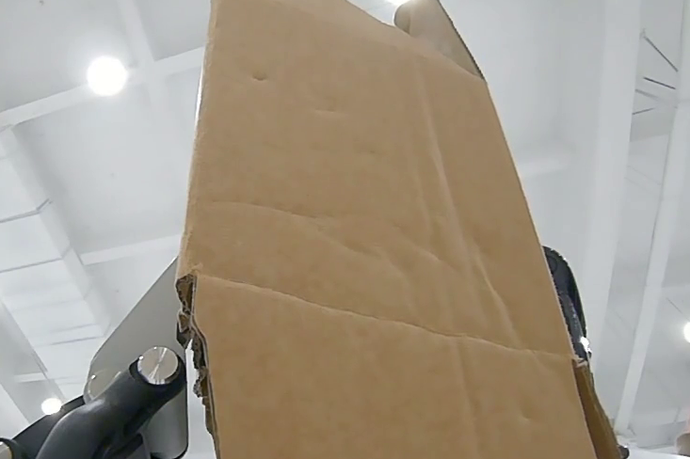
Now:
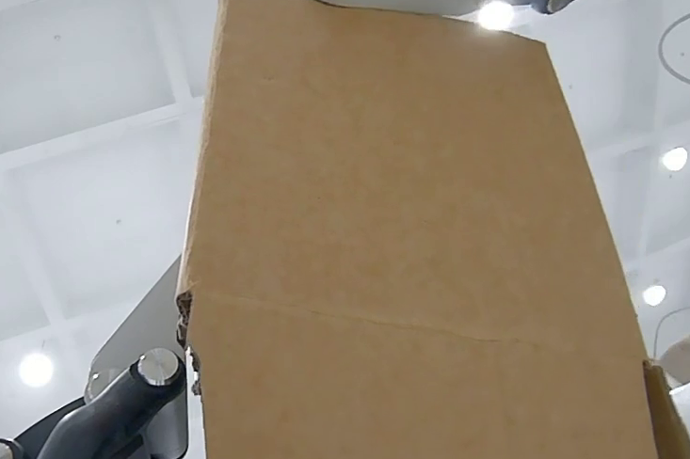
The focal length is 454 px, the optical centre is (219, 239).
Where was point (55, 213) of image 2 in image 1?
hidden
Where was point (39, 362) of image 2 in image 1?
hidden
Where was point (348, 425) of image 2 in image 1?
moved
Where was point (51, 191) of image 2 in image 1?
hidden
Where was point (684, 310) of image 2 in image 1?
out of view
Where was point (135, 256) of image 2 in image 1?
hidden
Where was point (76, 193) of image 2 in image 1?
hidden
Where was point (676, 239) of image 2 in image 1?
out of view
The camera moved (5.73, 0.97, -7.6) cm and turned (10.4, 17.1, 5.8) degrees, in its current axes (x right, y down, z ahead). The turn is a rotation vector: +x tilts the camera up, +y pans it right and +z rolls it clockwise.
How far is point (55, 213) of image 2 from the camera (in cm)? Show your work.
In image 1: hidden, so can't triangulate
Depth by eye ≈ 328.1 cm
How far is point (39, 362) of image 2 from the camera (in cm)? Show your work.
In image 1: hidden, so can't triangulate
Depth by eye ≈ 390.2 cm
